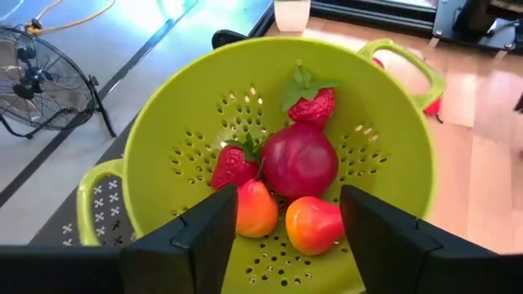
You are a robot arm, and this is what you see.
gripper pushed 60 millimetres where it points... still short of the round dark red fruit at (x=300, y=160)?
no

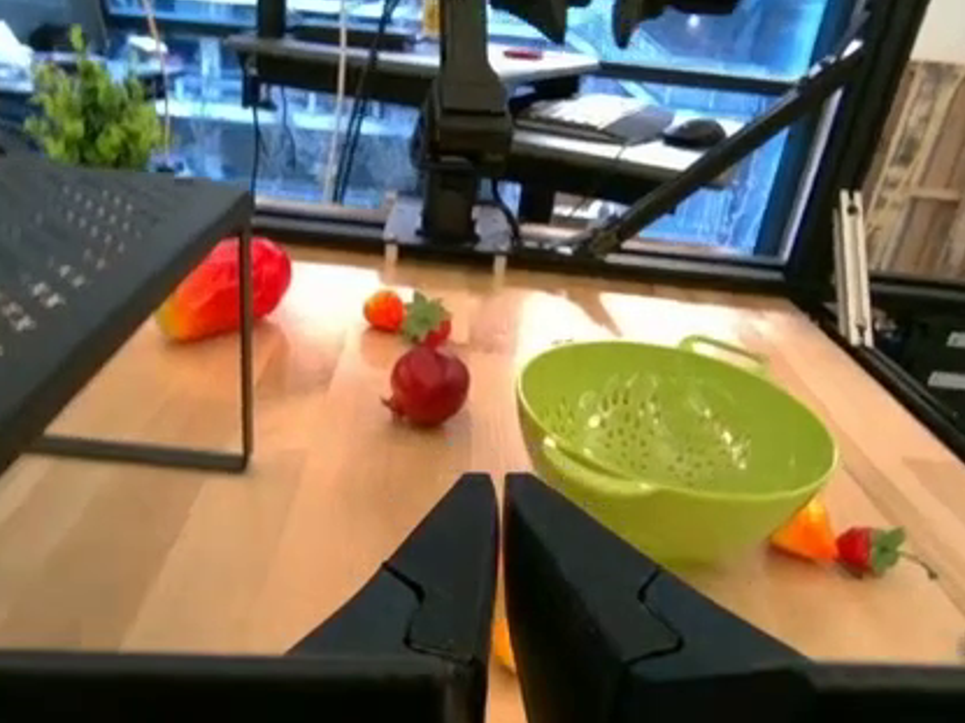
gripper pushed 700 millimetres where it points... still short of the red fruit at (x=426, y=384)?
no

